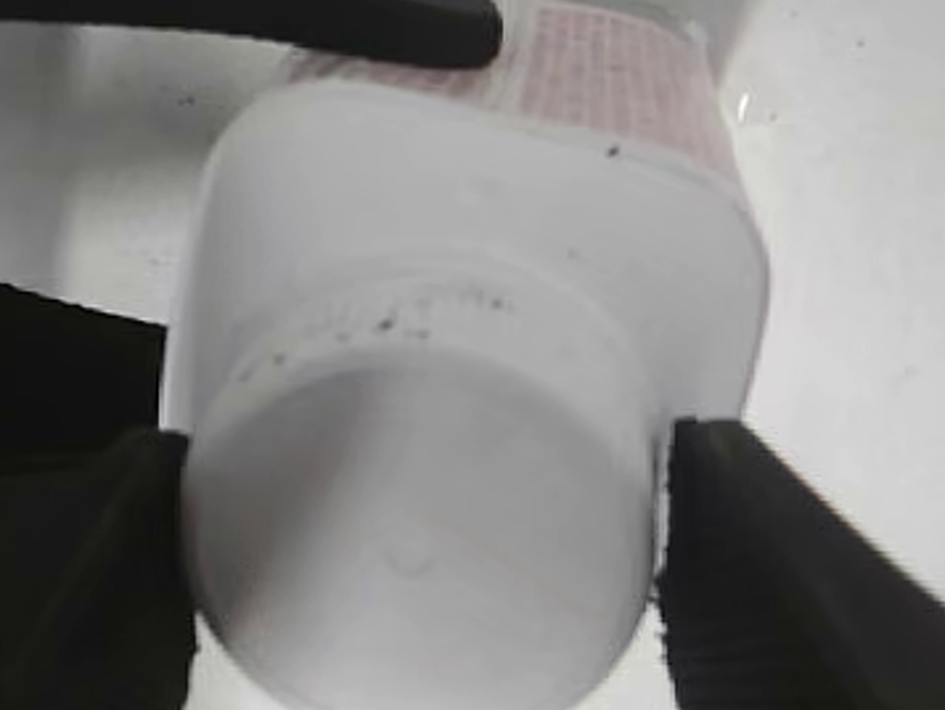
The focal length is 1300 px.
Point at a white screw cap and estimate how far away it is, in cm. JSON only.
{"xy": [419, 549], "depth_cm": 10.2}
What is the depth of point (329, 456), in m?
0.10
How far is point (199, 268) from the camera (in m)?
0.12
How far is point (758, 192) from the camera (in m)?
0.21
